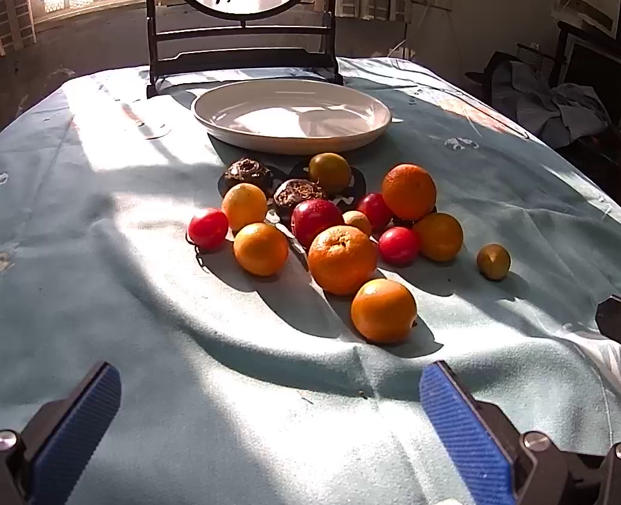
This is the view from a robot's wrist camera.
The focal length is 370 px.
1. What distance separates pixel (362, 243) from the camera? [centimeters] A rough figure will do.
Roughly 24 centimeters.
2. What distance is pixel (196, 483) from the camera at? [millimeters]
Roughly 136 millimeters.
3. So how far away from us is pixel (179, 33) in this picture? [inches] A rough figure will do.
Roughly 22 inches.
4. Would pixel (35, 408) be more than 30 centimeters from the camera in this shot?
No.
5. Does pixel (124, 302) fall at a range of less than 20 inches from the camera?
Yes.
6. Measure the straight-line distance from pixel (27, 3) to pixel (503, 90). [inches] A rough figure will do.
Roughly 67 inches.
